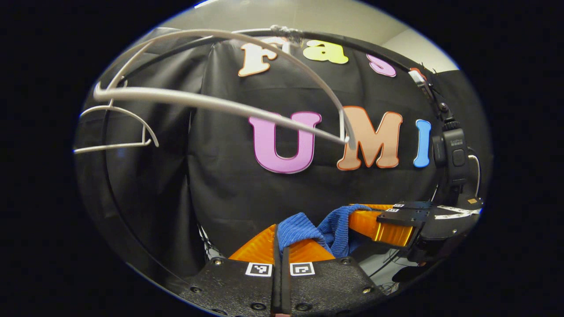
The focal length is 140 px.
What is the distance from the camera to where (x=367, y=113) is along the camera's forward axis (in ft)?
1.635

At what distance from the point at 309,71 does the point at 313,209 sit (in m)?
0.590

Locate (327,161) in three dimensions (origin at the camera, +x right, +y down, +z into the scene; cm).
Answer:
(18.8, 0.9, 55.2)

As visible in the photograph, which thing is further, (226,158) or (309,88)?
(226,158)

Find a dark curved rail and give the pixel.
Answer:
(352, 45)

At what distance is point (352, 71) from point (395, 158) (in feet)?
1.669

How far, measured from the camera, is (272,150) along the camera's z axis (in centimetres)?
59.1

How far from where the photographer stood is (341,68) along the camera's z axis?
0.482 m

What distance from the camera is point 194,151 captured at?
0.625 meters

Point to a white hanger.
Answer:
[211, 103]

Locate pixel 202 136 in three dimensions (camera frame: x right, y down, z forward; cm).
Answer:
(-39.7, -13.5, 61.9)

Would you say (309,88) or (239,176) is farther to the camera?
(239,176)

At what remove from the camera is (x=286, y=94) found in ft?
1.792

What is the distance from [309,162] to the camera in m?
0.563

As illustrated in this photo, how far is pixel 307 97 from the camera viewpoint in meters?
0.533

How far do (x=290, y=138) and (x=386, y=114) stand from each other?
1.557 ft

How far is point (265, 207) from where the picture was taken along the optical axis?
60.8 centimetres

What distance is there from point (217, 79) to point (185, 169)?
22.46 inches
